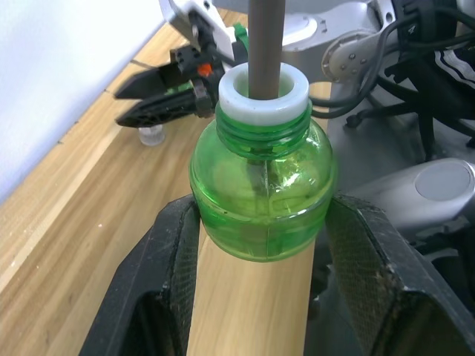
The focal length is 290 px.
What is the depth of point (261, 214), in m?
0.08
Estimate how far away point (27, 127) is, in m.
0.29
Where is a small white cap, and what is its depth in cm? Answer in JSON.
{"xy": [280, 110], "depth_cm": 6.5}
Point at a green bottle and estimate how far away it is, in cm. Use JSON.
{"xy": [263, 168], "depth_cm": 7.5}
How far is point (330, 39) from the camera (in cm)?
24.2
